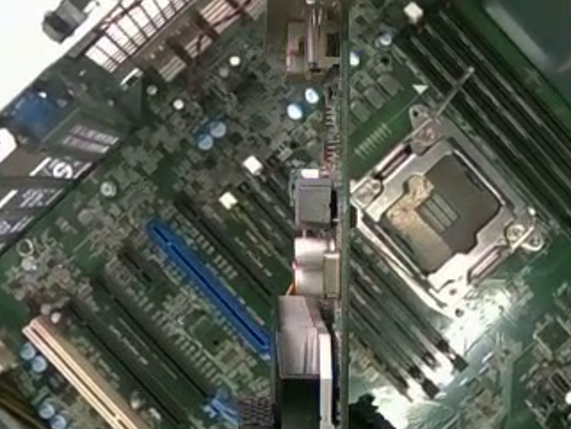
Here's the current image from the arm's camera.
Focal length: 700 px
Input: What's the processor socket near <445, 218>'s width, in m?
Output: About 0.081 m.
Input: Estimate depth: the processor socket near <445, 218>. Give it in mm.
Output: Estimated at 373 mm.
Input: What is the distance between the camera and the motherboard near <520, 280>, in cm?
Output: Estimated at 37.6 cm.
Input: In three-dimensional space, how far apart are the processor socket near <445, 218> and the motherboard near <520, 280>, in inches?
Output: They're about 2.1 in apart.
